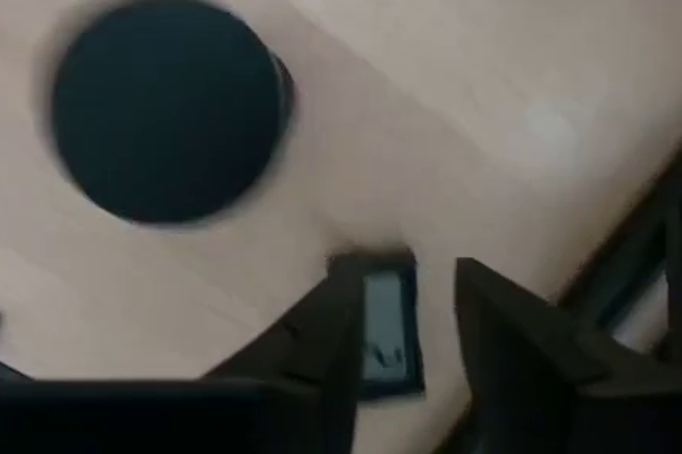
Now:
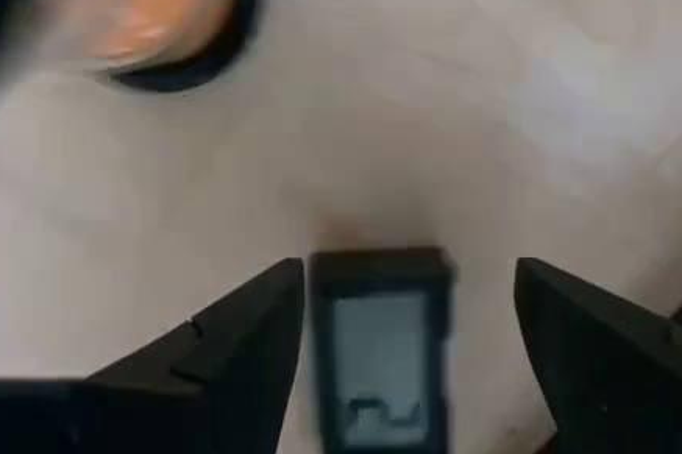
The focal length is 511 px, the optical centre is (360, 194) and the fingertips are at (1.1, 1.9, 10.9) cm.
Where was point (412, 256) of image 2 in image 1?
[389, 252]
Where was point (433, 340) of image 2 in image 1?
[407, 307]
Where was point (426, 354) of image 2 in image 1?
[404, 317]
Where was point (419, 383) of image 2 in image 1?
[400, 336]
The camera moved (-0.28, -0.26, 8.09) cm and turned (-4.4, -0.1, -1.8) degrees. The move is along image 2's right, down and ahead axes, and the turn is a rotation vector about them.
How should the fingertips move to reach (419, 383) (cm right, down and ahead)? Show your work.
Match in image 1: (400, 336)
Lens distortion: small
With the camera's turn undone = (400, 336) rotated by (4.4, 0.1, 1.8) degrees = (396, 296)
Disparity in y = 296 - 383 = -87 px
Pixels from centre = 296 - 194 = 102 px
Depth = (focal length * move down - pixels from centre * move ahead) / disparity = (511 * (-0.26) - 102 * 8.09) / (-87) = (-132.86 - 825.18) / (-87) = -958.04 / (-87) = 11.0 cm
Right of the camera = (x - centre x) * depth / focal length = (419 - 360) * 11.0 / 511 = 1.3 cm
Down from the camera = (y - centre y) * depth / focal length = (383 - 194) * 11.0 / 511 = 4.1 cm
From the fingertips = (right, down, depth) - fingertips = (1.3, 4.1, 11.0) - (1.1, 1.9, 10.9) = (0.2, 2.2, 0.1) cm
Would closing now pinch that exact spot? no
